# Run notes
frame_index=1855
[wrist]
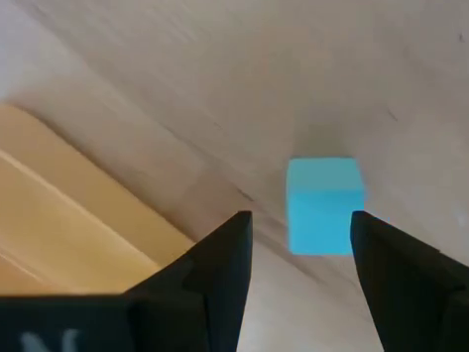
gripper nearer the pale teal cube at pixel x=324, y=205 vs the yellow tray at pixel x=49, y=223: pale teal cube
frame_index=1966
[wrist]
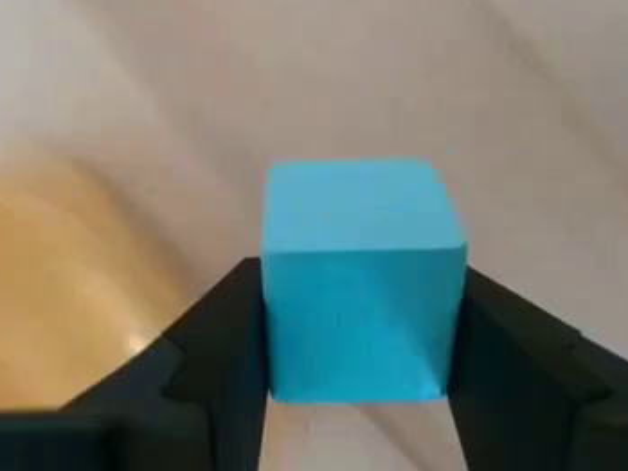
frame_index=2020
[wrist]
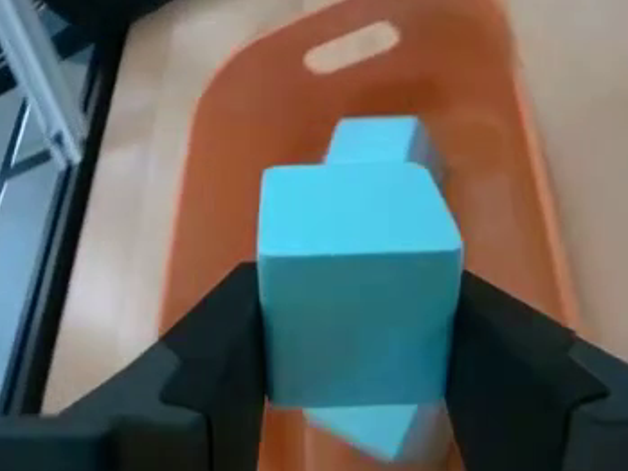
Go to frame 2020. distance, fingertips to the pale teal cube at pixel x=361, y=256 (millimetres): 29
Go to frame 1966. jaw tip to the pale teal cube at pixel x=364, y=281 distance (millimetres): 28
